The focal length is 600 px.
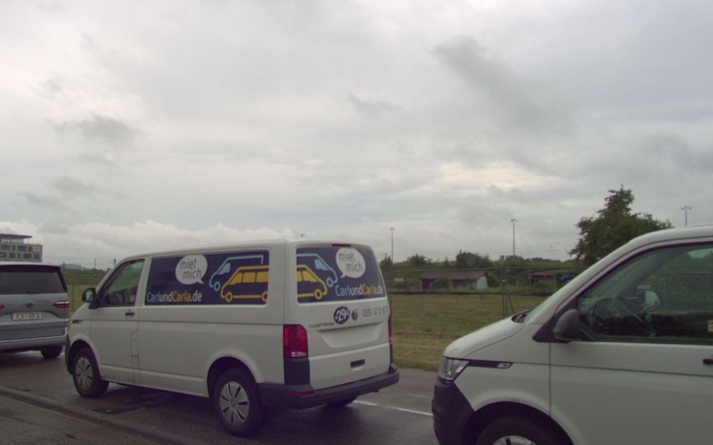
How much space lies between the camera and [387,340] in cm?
657

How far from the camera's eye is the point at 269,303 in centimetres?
563

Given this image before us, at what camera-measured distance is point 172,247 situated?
265 inches

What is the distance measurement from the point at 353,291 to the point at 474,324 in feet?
4.74

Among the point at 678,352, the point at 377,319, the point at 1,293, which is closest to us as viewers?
the point at 678,352

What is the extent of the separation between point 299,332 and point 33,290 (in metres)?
7.12

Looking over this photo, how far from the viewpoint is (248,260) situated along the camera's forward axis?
19.5 feet

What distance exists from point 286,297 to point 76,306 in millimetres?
3881

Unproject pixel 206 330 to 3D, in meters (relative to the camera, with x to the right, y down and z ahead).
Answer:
(-1.57, 1.10, 6.06)

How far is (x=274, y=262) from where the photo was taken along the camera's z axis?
5.71 meters

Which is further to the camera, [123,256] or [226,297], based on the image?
[123,256]

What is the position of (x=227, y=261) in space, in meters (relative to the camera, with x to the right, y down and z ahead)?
(-1.35, 0.40, 6.10)

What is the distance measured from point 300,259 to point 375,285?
4.00 feet

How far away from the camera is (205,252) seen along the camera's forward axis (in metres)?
6.37

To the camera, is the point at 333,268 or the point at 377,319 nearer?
the point at 333,268

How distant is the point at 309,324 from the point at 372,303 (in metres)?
1.05

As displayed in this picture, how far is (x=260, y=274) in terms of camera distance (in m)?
5.78

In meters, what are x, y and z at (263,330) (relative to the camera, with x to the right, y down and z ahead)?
(-0.89, 1.01, 5.62)

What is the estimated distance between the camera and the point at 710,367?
3526 mm

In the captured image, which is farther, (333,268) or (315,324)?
(333,268)

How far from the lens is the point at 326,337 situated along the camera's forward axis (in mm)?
5694

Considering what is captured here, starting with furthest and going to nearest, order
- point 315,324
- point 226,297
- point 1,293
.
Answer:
1. point 1,293
2. point 226,297
3. point 315,324

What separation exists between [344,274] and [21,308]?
718cm
